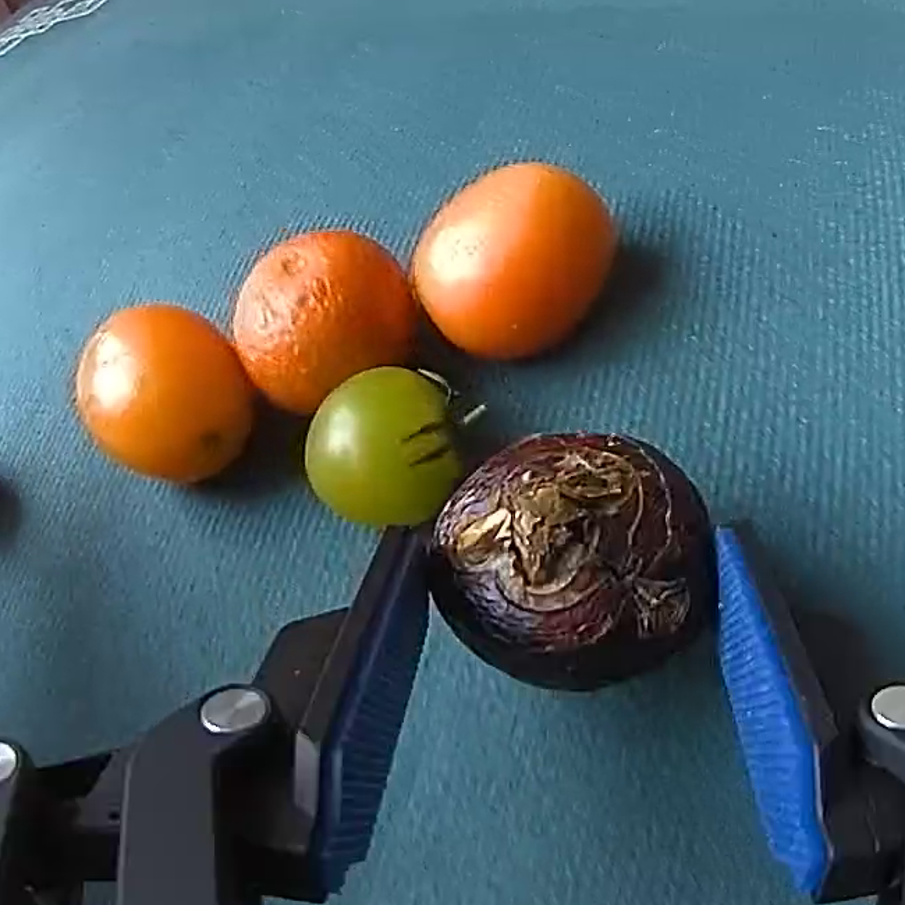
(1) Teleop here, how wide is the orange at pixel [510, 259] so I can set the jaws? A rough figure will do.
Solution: roughly 0.03 m
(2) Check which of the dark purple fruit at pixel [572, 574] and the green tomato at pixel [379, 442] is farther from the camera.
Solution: the green tomato
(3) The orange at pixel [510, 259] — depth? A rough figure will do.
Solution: roughly 0.16 m
